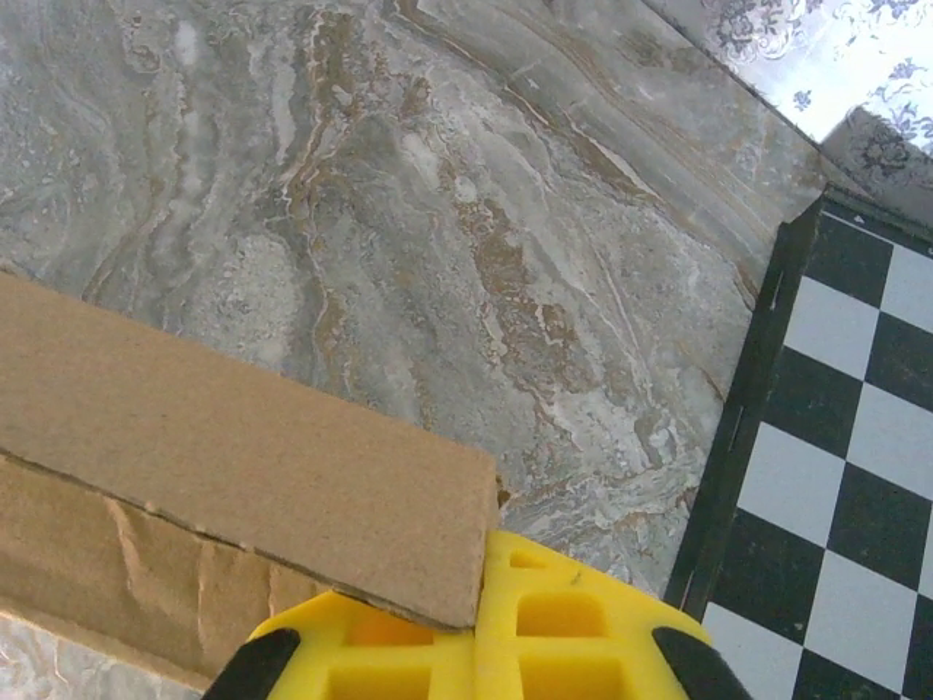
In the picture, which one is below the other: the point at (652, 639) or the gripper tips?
The point at (652, 639) appears below the gripper tips in the picture.
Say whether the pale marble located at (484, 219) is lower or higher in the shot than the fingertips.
The pale marble located at (484, 219) is higher in the shot.
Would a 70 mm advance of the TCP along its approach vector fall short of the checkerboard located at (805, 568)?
Yes.
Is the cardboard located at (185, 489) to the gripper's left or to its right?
From the hand's current position, the cardboard located at (185, 489) is to the left.
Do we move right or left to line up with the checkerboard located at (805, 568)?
With respect to the fingers, the checkerboard located at (805, 568) is located on the right.
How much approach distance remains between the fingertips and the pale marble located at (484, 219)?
Only counting the approach direction, the pale marble located at (484, 219) is forward of the fingertip plane by 24.4 cm.
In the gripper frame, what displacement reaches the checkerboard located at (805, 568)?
Measured from the fingertips in the end effector's frame, the checkerboard located at (805, 568) lies 13.5 cm right, 10.4 cm down and 9.9 cm forward.
